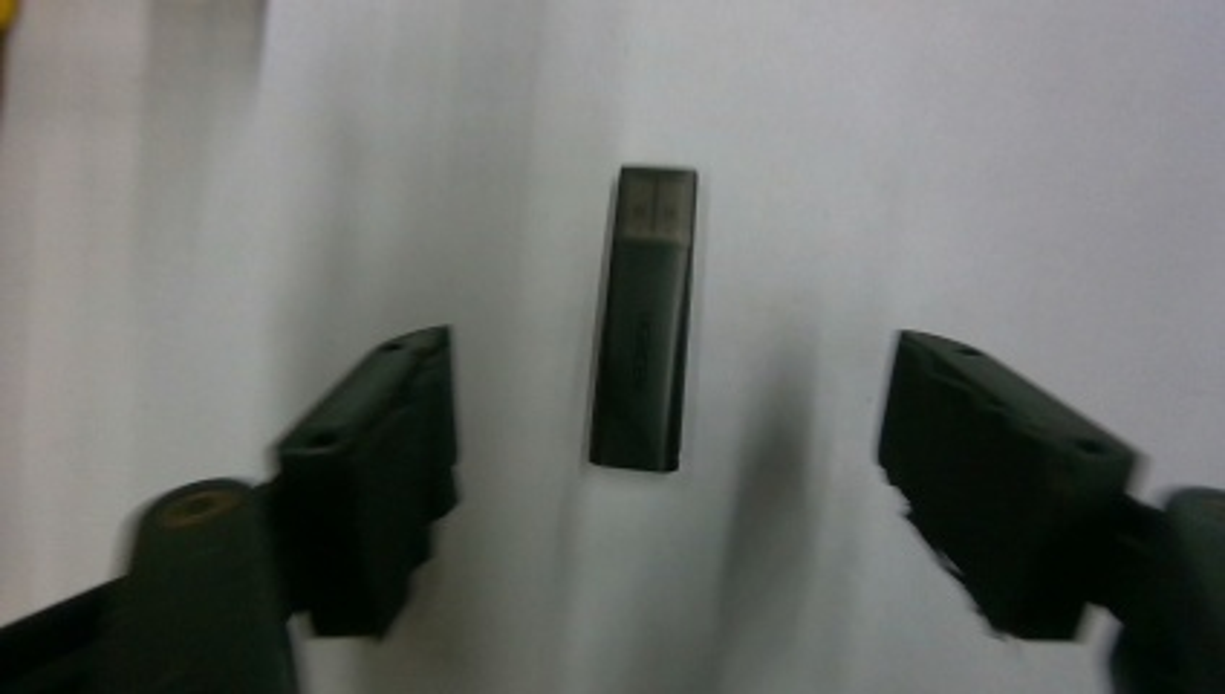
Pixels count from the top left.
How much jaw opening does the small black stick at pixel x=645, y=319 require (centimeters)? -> 1.7 cm
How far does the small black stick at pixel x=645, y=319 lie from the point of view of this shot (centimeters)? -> 12.6 cm
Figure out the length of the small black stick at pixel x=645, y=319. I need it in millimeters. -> 61 mm
